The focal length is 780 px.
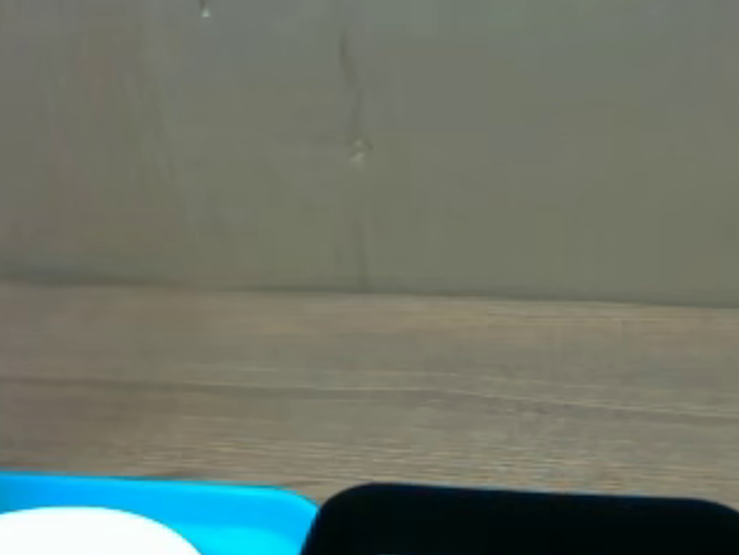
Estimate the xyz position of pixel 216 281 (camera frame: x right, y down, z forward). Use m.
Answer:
(-0.128, 0.004, 0.692)

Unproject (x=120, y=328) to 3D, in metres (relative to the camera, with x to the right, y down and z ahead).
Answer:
(-0.189, 0.041, 0.630)

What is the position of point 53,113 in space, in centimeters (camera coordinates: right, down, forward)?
(-24.6, -12.8, 66.4)

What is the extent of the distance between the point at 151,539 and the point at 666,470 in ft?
0.858

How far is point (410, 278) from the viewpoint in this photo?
646 mm

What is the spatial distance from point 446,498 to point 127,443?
221 millimetres

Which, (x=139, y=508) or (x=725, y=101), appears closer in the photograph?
(x=139, y=508)

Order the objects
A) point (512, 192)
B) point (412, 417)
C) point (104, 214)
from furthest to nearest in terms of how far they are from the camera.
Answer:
1. point (104, 214)
2. point (512, 192)
3. point (412, 417)

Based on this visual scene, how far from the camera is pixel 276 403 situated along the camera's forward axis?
1.655ft

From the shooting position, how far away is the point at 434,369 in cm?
52.7

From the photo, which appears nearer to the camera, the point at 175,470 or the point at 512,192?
the point at 175,470

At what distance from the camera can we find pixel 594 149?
0.567 metres

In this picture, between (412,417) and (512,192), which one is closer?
(412,417)

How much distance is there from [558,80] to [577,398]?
23.2cm

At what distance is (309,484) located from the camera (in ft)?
1.384

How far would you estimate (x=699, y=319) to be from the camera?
564 mm

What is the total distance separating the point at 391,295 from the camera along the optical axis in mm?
652

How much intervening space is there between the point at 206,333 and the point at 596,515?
364 mm

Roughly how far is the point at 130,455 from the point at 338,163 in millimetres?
273

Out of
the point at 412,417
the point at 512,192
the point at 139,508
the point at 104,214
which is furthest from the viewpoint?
the point at 104,214

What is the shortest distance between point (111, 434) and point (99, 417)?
2.4 centimetres

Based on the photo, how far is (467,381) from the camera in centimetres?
50.9

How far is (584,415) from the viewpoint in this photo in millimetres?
459
